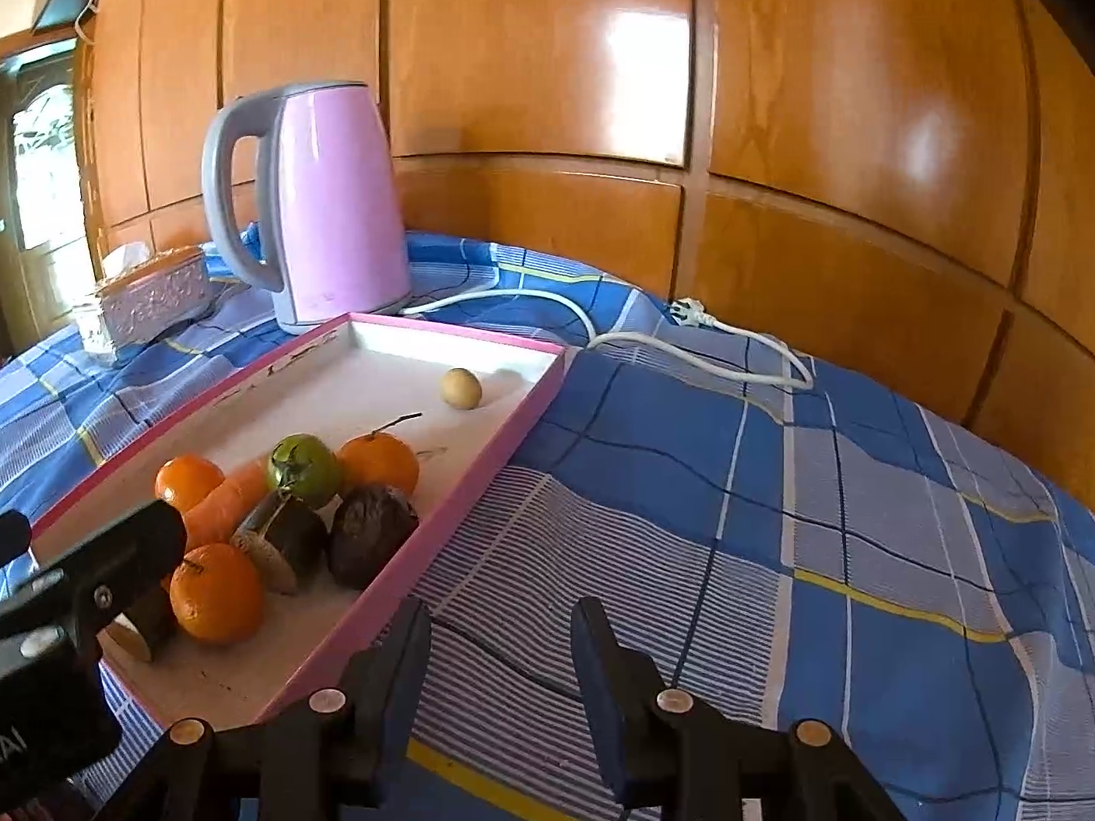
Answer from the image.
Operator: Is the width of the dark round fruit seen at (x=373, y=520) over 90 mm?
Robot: no
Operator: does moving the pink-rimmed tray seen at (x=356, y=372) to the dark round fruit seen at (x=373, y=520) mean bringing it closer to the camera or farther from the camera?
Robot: closer
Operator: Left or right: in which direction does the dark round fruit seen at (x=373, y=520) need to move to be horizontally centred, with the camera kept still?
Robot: right
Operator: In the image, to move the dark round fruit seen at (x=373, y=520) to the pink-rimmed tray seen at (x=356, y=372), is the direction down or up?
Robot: up
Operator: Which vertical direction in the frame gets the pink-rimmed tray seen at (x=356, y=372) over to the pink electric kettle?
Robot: up
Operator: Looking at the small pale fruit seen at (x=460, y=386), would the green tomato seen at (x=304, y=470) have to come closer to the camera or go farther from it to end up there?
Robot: farther
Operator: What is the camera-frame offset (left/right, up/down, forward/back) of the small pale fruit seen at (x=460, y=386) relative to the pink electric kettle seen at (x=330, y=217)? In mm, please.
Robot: 122 to the right, then 170 down, then 63 back
